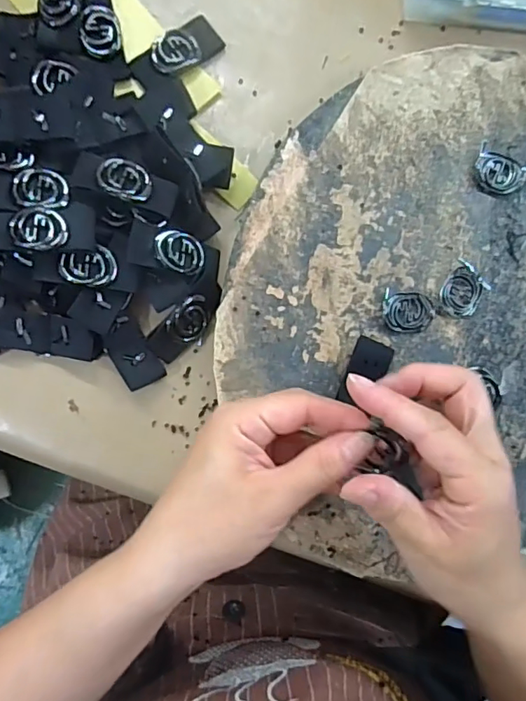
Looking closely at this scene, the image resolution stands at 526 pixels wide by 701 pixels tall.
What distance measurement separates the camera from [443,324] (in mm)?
351

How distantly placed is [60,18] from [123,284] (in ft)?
0.580

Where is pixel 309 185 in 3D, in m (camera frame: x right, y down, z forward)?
(0.032, -0.103, 0.361)

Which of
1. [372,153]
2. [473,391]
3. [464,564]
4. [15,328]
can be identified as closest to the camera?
[464,564]

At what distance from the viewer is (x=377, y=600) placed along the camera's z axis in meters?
0.389

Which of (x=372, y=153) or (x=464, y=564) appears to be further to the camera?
(x=372, y=153)

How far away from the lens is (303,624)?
0.337 meters

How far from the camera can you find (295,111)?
387 mm

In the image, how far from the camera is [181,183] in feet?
1.119

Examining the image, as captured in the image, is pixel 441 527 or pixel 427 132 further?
pixel 427 132

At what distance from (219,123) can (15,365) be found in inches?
8.32

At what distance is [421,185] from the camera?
1.211 ft

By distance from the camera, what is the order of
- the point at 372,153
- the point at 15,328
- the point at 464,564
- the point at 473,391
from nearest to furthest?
the point at 464,564 < the point at 473,391 < the point at 15,328 < the point at 372,153

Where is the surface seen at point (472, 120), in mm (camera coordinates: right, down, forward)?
(146, -153, 381)

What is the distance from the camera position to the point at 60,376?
13.40 inches

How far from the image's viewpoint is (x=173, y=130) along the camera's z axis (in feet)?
1.156

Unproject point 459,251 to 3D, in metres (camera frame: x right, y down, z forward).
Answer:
(0.135, -0.062, 0.361)

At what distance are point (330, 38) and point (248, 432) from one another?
30.4 cm

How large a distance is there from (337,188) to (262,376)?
135 millimetres

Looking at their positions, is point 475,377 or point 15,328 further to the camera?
point 15,328

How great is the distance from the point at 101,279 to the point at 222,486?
0.162 metres

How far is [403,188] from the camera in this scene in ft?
1.204

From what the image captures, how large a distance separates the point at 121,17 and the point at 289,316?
228mm
